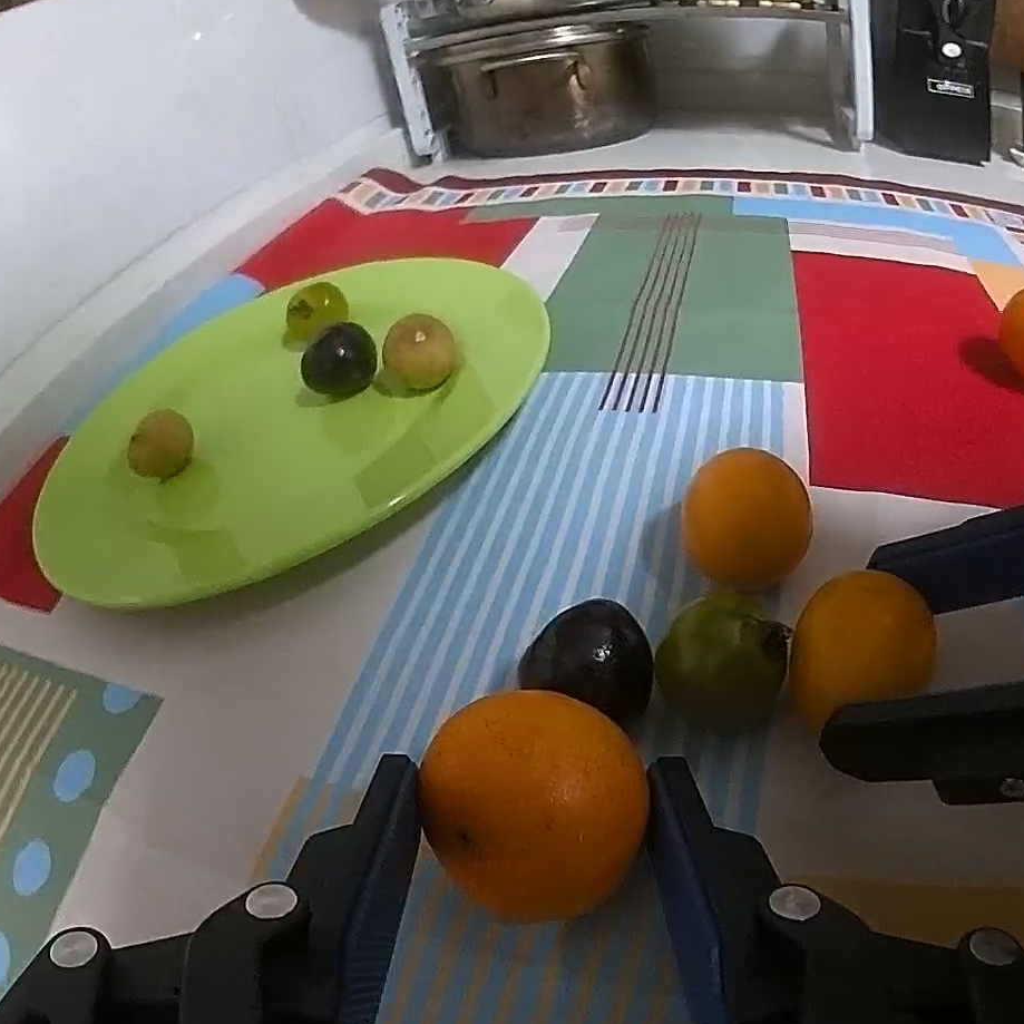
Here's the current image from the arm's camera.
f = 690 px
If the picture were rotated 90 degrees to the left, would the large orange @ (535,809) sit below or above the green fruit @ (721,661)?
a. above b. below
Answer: b.
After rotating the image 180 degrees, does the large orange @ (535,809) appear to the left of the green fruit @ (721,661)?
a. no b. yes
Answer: a.
